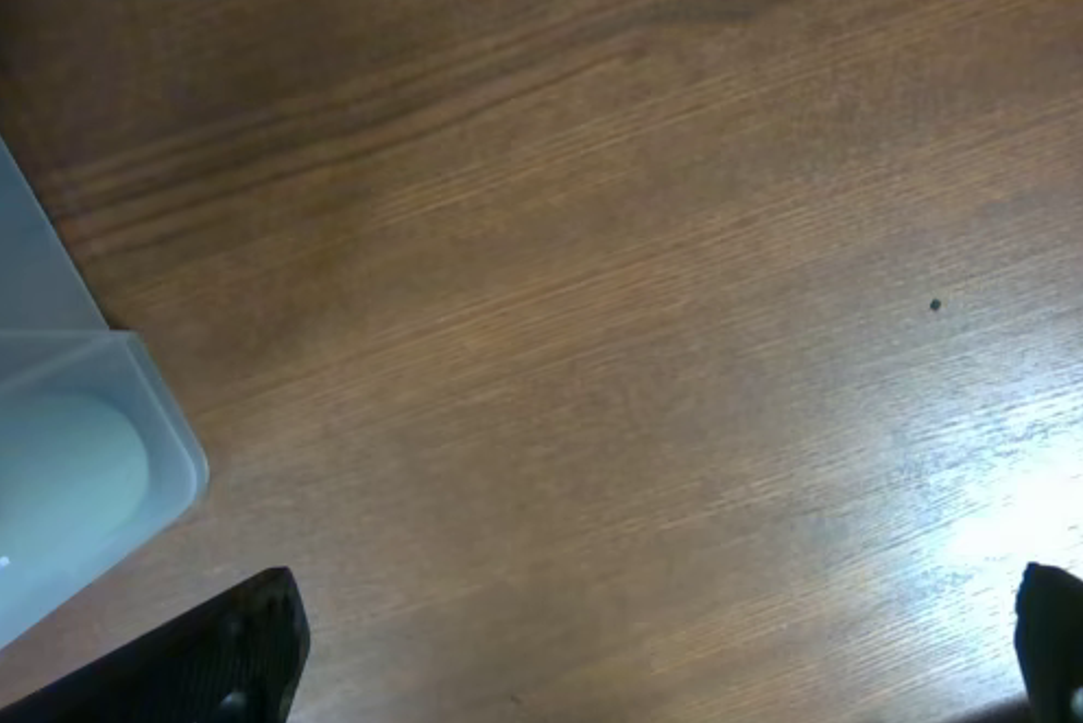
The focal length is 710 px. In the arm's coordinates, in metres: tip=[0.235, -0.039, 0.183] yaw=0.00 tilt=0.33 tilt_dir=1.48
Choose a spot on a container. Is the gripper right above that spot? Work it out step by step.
Container: pixel (79, 470)
Going straight down, the gripper lands at: (632, 386)
Gap right in the picture: about -0.208 m
Gap up in the picture: about -0.030 m
Picture right, in the arm's axes = (cos(yaw), sin(yaw)) = (cos(0.00), sin(0.00)) = (1.000, 0.000)
Picture up, in the arm's axes = (-sin(yaw), cos(yaw)) = (0.000, 1.000)
Move = gap right * picture right + gap up * picture up = -0.208 * (1.000, 0.000) + (-0.030) * (0.000, 1.000) = (-0.208, -0.030) m
Goal = tip + move = (0.235, -0.039) + (-0.208, -0.030) = (0.027, -0.069) m
Distance to move = sqrt((-0.208)^2 + (-0.030)^2) = 0.210 m
Lined up (within 0.02 m)? 0.210 >= 0.02, so no
